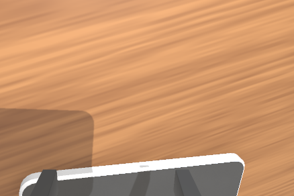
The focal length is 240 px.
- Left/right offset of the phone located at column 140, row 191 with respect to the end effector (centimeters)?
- Right by 1.6 centimeters.
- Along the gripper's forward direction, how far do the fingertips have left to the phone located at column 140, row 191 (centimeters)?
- 4.0 centimeters.
